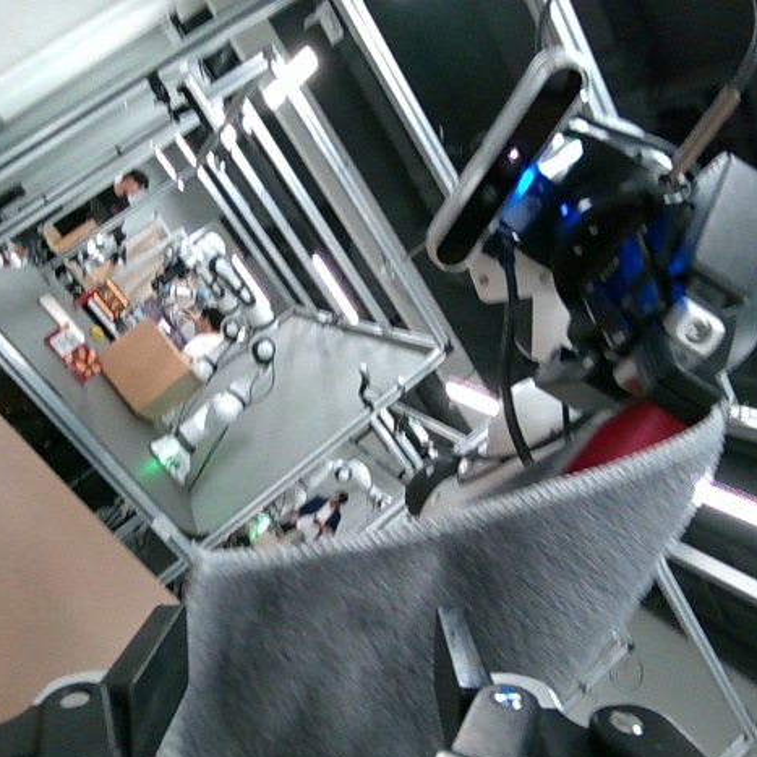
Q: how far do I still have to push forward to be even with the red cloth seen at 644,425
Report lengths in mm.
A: 62 millimeters
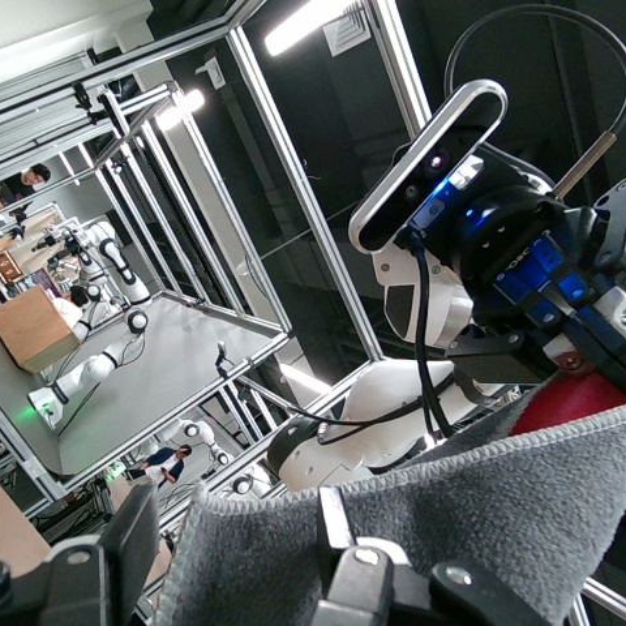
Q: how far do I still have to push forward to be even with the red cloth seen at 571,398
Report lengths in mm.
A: 35 millimeters
